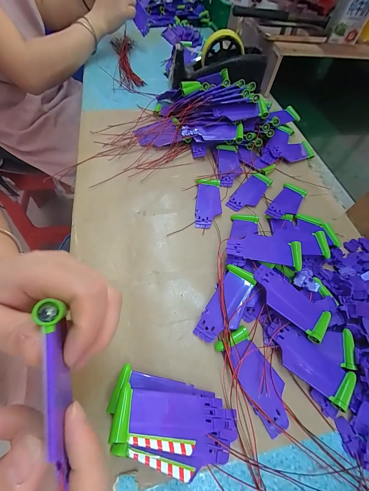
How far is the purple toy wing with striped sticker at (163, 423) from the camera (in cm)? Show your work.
Edges: (112, 418), (232, 438)
Real span ≈ 9.8 cm
Span in pixels = √((232 - 112)² + (438 - 418)²) = 122 px
Focal length ≈ 220 px
Depth = focal length × real span / span in pixels = 220 × 9.8 / 122 = 17.7 cm
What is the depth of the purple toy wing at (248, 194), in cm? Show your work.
Edges: (265, 175), (234, 211)
Real span ≈ 7.4 cm
Span in pixels = √((265 - 234)² + (211 - 175)²) = 48 px
Depth = focal length × real span / span in pixels = 220 × 7.4 / 48 = 33.9 cm
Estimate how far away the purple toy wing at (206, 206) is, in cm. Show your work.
Edges: (208, 179), (208, 228)
Real span ≈ 7.3 cm
Span in pixels = 228 - 179 = 49 px
Depth = focal length × real span / span in pixels = 220 × 7.3 / 49 = 32.8 cm
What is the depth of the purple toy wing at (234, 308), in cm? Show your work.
Edges: (244, 270), (208, 343)
Real span ≈ 9.0 cm
Span in pixels = √((244 - 208)² + (343 - 270)²) = 81 px
Depth = focal length × real span / span in pixels = 220 × 9.0 / 81 = 24.4 cm
